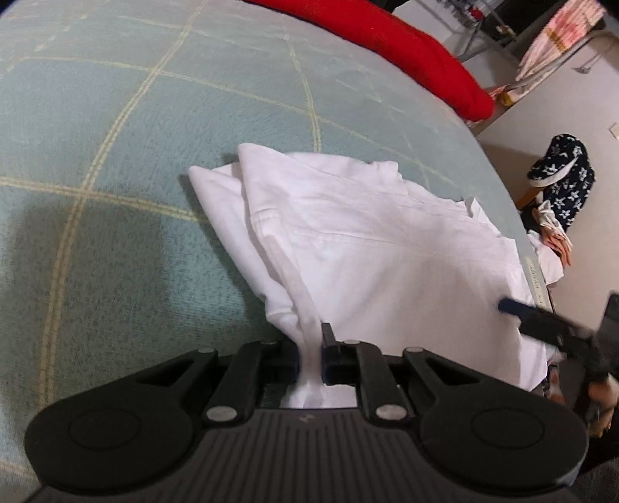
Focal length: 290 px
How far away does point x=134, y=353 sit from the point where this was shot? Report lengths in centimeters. roughly 10.0 centimeters
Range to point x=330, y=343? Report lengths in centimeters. roughly 10.9 centimeters
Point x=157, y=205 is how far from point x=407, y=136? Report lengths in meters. roughly 0.347 meters
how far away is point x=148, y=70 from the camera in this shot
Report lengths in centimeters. roughly 17.6 centimeters
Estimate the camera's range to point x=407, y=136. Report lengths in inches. roughly 14.3 inches
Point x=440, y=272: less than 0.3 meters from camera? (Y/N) Y
